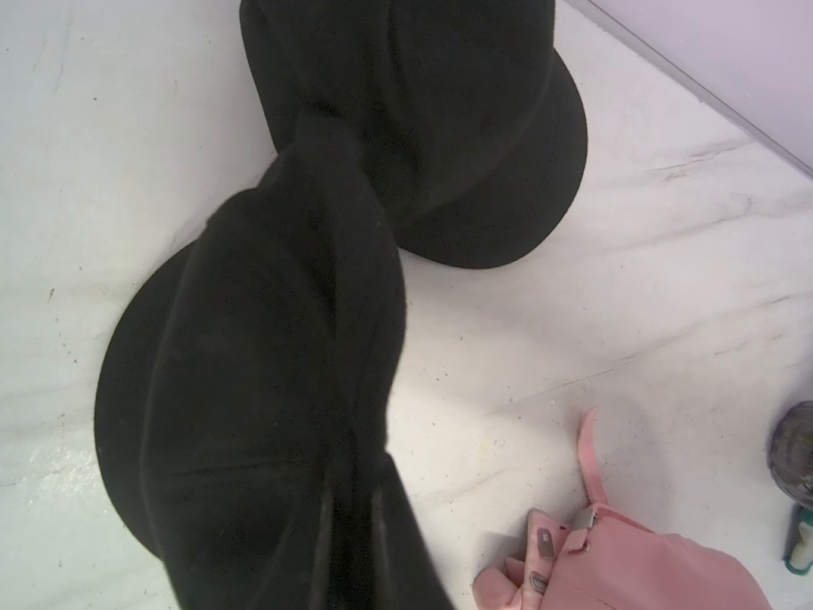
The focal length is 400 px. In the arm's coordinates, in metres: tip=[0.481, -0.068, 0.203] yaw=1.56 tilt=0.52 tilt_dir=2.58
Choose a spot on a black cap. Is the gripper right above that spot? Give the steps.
Black cap: at (399, 7)
Where the gripper would land: (280, 323)
Gap right in the image ≈ 0.041 m
Gap up in the image ≈ 0.145 m
Image right, in the arm's axes = (cos(yaw), sin(yaw)) = (cos(1.56), sin(1.56)) = (0.011, 1.000)
Image up, in the arm's axes = (-sin(yaw), cos(yaw)) = (-1.000, 0.011)
Move = gap right × image right + gap up × image up = 0.041 × (0.011, 1.000) + 0.145 × (-1.000, 0.011) = (-0.145, 0.043) m
Goal = tip + move = (0.481, -0.068) + (-0.145, 0.043) = (0.336, -0.025) m
Distance to move = √((-0.145)² + 0.043²) = 0.151 m
Lined up (within 0.02 m)? 0.151 ≥ 0.02, so no
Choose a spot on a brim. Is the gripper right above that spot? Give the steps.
Brim: at (482, 230)
Where the gripper would land: (280, 323)
Gap right in the image ≈ 0.145 m
Gap up in the image ≈ 0.058 m
Image right, in the arm's axes = (cos(yaw), sin(yaw)) = (cos(1.56), sin(1.56)) = (0.011, 1.000)
Image up, in the arm's axes = (-sin(yaw), cos(yaw)) = (-1.000, 0.011)
Move = gap right × image right + gap up × image up = 0.145 × (0.011, 1.000) + 0.058 × (-1.000, 0.011) = (-0.056, 0.146) m
Goal = tip + move = (0.481, -0.068) + (-0.056, 0.146) = (0.425, 0.078) m
Distance to move = √((-0.056)² + 0.146²) = 0.156 m
Lined up (within 0.02 m)? 0.156 ≥ 0.02, so no
